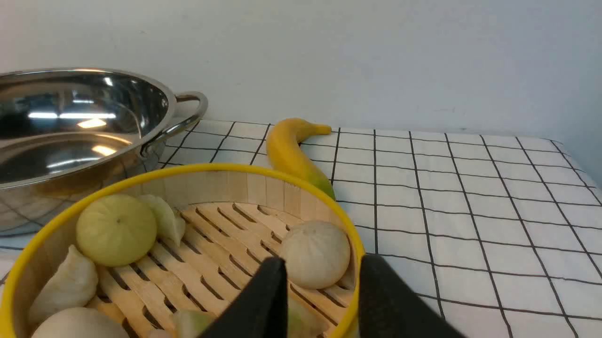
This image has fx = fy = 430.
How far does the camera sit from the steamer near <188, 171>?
15.0 inches

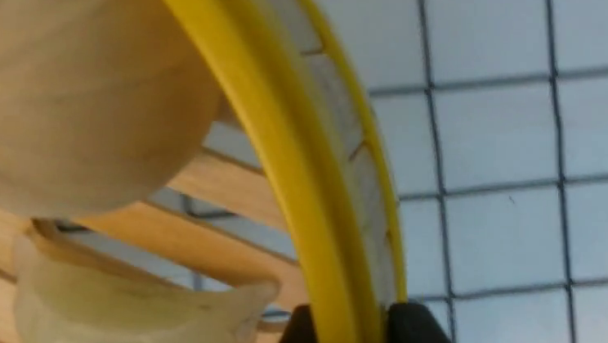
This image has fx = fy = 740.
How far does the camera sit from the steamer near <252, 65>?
2.7 inches

